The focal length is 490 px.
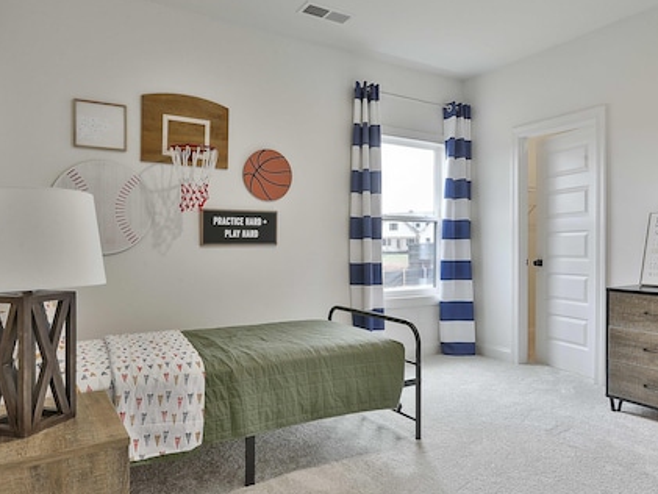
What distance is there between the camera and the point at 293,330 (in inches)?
125

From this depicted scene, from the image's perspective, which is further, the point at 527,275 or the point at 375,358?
the point at 527,275

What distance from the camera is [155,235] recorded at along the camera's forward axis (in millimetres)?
3463

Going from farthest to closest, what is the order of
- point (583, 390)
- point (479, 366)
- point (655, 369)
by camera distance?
point (479, 366), point (583, 390), point (655, 369)

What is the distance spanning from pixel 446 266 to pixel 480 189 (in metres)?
0.84

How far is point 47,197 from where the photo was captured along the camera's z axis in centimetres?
129

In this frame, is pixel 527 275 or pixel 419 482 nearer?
pixel 419 482

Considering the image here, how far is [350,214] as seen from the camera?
4.23m

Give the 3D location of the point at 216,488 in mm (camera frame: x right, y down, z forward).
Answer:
(-514, 1112, 2338)

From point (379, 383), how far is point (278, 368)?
23.3 inches

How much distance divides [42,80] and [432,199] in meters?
3.34

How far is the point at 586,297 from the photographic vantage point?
4.00 metres

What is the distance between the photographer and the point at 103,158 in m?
3.32

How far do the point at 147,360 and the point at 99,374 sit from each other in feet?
0.74

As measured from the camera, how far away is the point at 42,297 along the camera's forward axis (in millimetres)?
1397

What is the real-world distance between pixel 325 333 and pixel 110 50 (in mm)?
2332

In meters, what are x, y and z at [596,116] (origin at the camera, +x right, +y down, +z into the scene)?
(2.11, -1.03, 3.75)

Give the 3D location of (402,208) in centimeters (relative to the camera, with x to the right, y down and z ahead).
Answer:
(71, -37, 470)

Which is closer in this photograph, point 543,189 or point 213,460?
point 213,460

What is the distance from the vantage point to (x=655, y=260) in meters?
3.25

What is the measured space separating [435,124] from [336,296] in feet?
6.44

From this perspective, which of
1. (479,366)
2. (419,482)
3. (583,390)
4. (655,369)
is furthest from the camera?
(479,366)

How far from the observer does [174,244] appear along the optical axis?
3522mm
